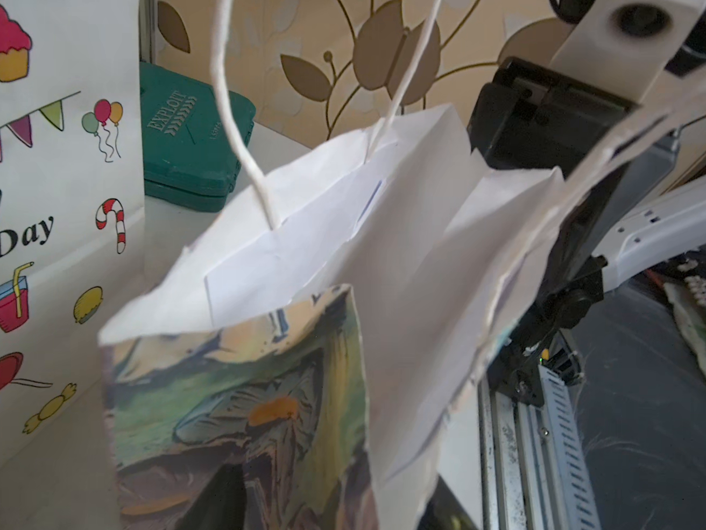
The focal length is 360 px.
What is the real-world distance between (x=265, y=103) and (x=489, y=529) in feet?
2.410

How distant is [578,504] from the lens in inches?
15.07

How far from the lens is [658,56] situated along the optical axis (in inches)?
7.48

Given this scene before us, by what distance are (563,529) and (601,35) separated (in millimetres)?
393

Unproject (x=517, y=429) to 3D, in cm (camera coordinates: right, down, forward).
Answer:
(18.8, 17.7, 42.4)

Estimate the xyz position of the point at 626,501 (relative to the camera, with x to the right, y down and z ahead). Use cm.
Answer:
(29.7, 24.2, 40.9)

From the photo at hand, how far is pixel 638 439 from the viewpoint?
48.1 cm

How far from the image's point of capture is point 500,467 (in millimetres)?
381

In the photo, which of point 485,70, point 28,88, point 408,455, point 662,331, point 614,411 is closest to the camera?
point 408,455

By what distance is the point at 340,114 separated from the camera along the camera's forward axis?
0.719 m

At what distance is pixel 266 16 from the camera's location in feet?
2.129

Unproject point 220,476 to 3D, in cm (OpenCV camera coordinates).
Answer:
(-3.1, 4.7, 8.1)

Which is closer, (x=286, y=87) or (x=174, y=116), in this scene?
(x=174, y=116)

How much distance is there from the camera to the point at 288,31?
655 millimetres

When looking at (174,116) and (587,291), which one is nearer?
(587,291)

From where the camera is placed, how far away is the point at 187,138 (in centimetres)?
46.3

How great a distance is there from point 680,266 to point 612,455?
1.712ft

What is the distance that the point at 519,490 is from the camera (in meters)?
0.370

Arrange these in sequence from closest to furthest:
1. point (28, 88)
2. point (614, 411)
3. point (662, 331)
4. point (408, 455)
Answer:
point (408, 455), point (28, 88), point (614, 411), point (662, 331)

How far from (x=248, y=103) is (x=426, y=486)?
618 millimetres

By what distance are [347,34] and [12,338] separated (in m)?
0.639

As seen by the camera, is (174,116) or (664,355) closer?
(174,116)

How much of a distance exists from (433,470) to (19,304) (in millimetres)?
229
